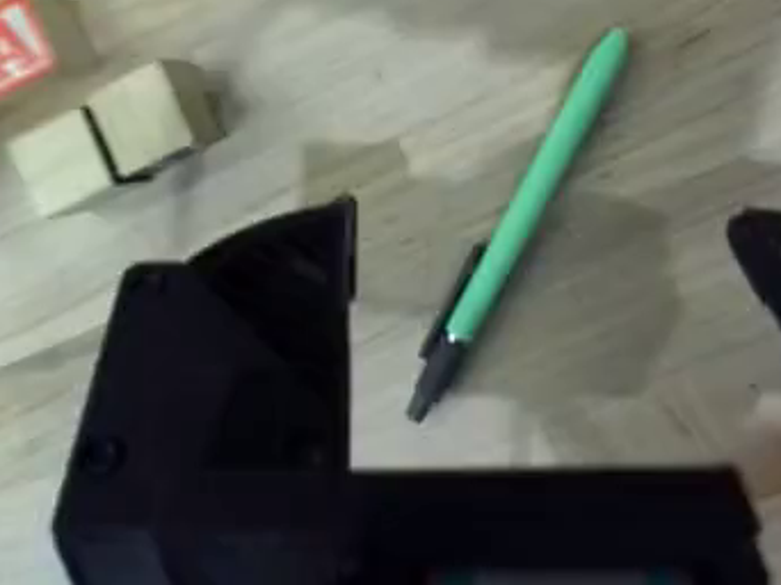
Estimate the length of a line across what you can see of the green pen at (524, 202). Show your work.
True size ≈ 14.3 cm
Edges: (409, 415), (619, 29)
Size in pixels = √((619 - 409)² + (415 - 29)²) = 439 px
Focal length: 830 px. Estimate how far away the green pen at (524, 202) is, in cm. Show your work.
Distance = focal length × true size / size in pixels = 830 × 14.3 / 439 = 27.0 cm
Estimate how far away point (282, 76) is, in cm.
29.1
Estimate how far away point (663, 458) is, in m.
0.272
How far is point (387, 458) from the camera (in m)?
0.291
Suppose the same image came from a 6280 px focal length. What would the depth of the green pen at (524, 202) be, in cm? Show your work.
Distance = focal length × true size / size in pixels = 6280 × 14.3 / 439 = 204.6 cm
